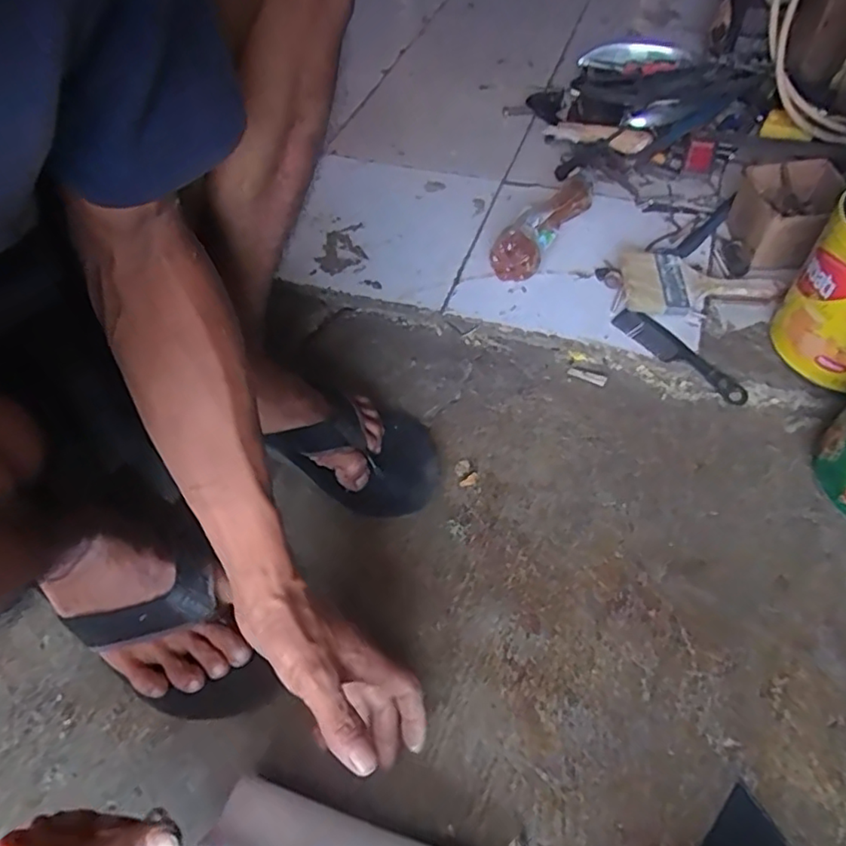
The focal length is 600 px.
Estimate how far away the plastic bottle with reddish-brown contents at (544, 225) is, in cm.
76.0
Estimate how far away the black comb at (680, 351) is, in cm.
66.8
